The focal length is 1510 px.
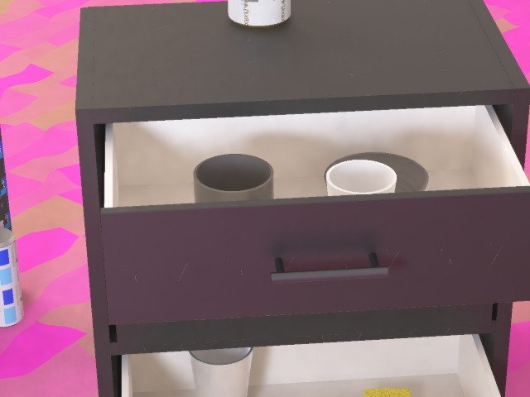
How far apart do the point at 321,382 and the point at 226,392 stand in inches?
6.15

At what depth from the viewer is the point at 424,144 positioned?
1753 millimetres

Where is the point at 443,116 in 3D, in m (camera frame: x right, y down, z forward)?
(0.205, -0.095, 1.736)

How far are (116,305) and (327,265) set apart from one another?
212 millimetres

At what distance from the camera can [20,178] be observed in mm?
2427

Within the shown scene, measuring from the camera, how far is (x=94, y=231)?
1.664 meters

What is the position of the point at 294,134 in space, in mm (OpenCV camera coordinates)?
(34, -73, 1732)

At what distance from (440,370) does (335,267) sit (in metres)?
0.481

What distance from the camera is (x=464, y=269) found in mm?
1508

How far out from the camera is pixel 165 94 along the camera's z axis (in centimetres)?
161.8

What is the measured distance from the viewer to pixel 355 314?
1.735m

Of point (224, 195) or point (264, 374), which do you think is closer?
point (224, 195)

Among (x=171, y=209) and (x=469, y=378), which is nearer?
(x=171, y=209)

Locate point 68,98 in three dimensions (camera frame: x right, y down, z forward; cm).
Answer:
(-34.8, -17.6, 267.6)

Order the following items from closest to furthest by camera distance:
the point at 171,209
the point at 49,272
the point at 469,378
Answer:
the point at 171,209, the point at 469,378, the point at 49,272

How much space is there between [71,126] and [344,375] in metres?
0.866

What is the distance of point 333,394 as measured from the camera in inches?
74.51

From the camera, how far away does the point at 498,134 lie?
1.627 meters

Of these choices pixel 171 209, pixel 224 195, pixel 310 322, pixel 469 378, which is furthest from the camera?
pixel 469 378

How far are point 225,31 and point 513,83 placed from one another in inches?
13.67

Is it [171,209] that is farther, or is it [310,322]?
[310,322]

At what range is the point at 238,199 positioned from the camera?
5.086 ft

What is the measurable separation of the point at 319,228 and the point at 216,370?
0.380 m
